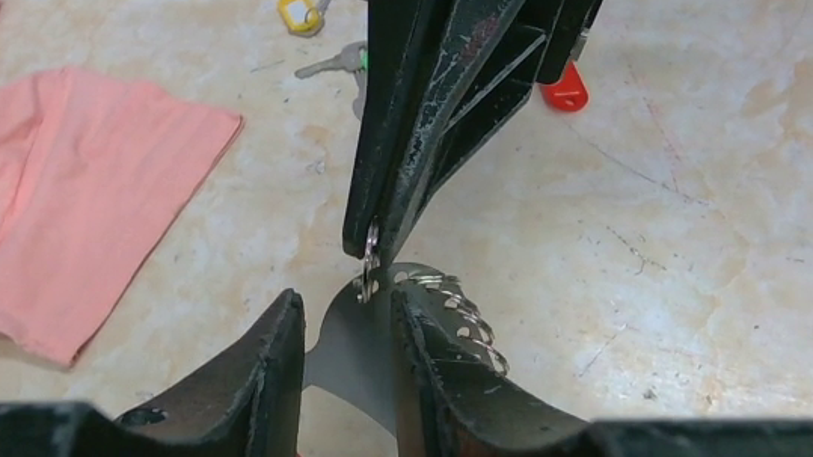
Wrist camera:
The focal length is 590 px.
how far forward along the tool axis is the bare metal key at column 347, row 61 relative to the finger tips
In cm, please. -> 24.8 centimetres
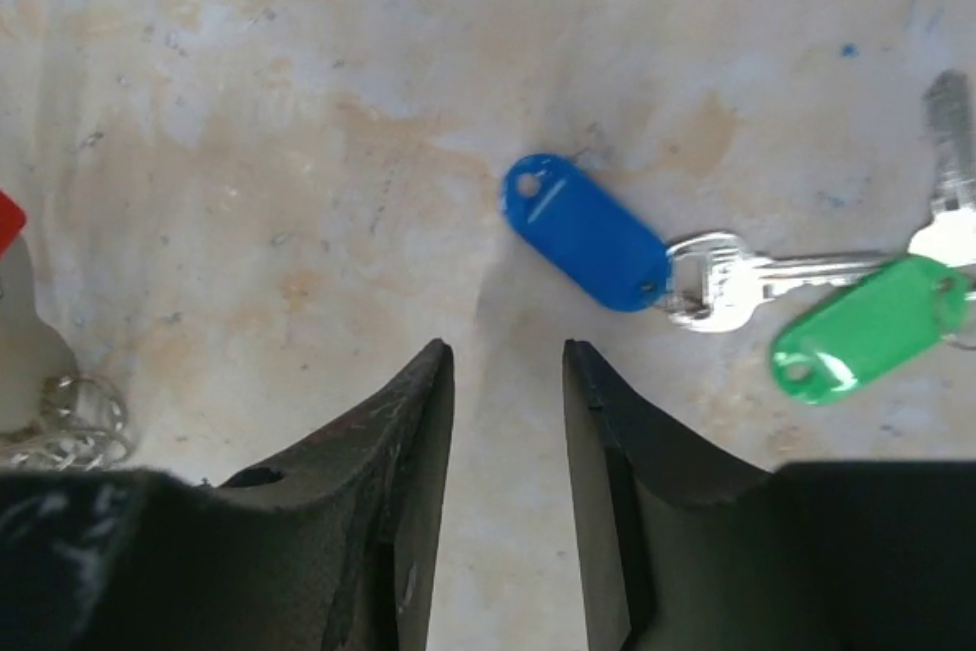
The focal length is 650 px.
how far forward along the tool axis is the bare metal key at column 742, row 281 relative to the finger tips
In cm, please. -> 1.9 centimetres
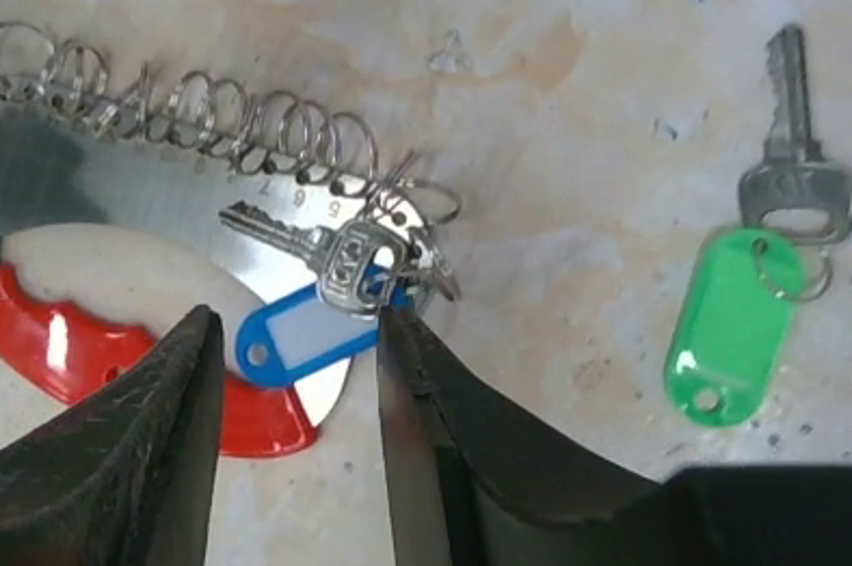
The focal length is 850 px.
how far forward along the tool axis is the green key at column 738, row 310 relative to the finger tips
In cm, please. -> 2.7 centimetres
